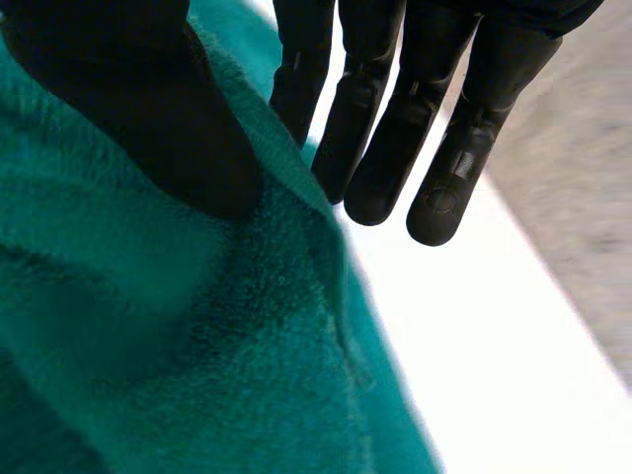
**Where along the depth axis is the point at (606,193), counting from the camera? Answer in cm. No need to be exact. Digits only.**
47

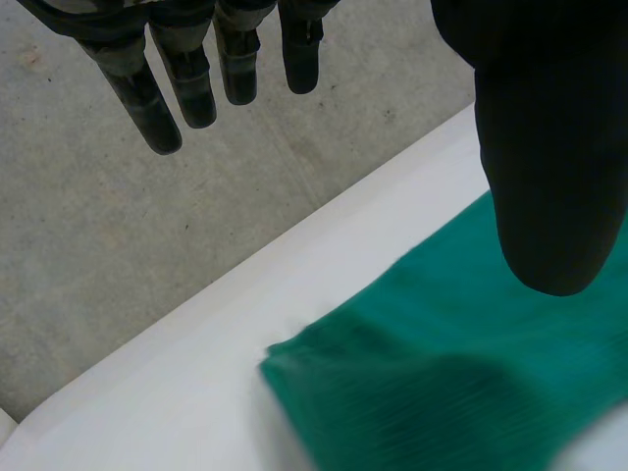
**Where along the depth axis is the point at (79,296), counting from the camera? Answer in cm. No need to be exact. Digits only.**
58

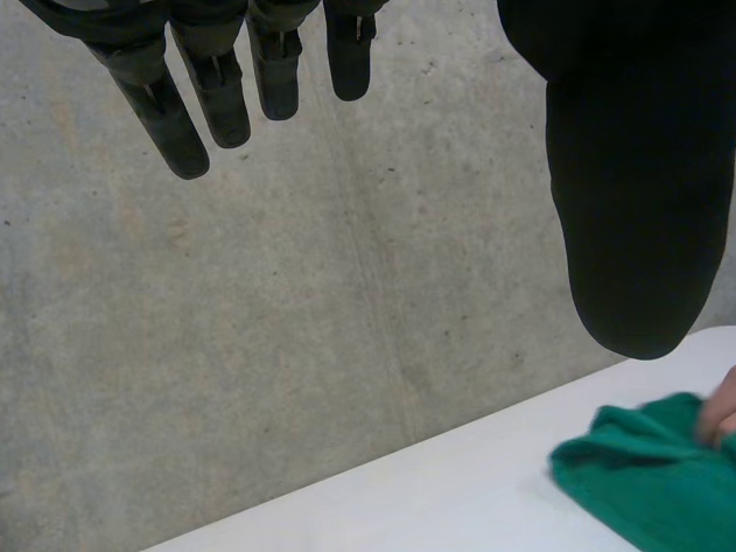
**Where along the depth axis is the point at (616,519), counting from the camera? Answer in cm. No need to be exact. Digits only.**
46

